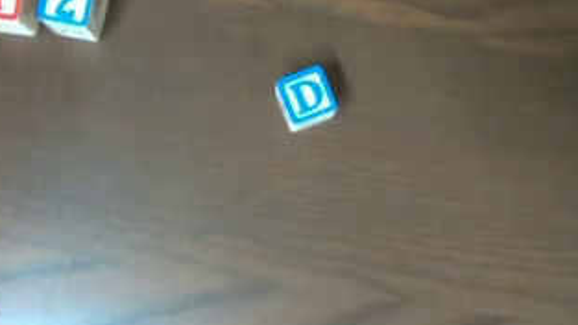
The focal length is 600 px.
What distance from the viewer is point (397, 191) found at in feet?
1.289

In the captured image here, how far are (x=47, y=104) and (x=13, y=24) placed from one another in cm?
5.1

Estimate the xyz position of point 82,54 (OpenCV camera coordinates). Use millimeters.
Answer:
(-132, -69, 395)

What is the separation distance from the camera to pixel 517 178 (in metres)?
0.396

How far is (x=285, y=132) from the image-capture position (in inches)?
15.53

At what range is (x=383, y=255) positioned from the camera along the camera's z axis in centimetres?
38.8

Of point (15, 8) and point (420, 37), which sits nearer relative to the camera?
point (15, 8)

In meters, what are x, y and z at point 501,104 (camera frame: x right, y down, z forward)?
(0.144, -0.039, 0.401)

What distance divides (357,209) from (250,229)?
71 millimetres

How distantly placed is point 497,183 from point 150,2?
10.16 inches

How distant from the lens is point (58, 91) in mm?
392

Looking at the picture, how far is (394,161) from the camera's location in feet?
1.295

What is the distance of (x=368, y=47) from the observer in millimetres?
402

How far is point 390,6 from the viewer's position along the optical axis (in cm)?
40.5

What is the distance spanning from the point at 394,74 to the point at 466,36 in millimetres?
57

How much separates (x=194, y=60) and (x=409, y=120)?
146 millimetres

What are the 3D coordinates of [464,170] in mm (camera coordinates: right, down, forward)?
(118, 6, 396)

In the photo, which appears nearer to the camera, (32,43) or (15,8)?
(15,8)

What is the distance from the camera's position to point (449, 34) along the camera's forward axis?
0.404m

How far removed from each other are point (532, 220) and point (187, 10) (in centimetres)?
26.8

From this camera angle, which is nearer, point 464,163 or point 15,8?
point 15,8
